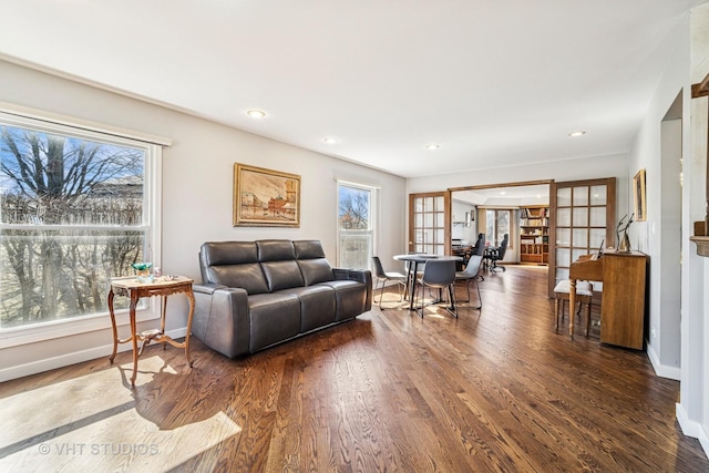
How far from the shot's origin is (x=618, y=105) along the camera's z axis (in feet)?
9.79

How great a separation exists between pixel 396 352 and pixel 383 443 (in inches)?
49.5

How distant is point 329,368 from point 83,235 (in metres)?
2.38

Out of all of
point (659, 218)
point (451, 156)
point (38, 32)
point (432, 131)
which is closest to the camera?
point (38, 32)

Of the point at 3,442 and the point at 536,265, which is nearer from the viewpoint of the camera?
the point at 3,442

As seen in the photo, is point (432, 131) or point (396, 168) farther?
point (396, 168)

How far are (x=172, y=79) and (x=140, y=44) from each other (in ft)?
1.50

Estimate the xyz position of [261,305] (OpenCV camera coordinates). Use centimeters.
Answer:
(-84, 62, 282)

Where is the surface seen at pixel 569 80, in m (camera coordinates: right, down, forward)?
(1.72, -1.25, 2.48)

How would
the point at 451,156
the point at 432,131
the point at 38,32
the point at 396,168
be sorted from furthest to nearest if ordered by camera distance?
1. the point at 396,168
2. the point at 451,156
3. the point at 432,131
4. the point at 38,32

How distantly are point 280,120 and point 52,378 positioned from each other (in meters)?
2.95

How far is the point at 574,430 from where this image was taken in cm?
174

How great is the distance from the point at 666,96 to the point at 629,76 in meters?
0.30

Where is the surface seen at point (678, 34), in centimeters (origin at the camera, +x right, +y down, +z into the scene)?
(201, -125, 192)

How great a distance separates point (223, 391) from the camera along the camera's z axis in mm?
2156

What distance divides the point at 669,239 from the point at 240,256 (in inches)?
151

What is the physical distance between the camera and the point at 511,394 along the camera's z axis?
6.96ft

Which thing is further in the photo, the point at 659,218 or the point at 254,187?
the point at 254,187

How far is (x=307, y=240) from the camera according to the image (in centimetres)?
427

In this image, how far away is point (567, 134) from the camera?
12.6 ft

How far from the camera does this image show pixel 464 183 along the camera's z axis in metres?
6.07

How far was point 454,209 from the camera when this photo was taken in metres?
9.95

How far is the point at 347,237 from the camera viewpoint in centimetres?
546
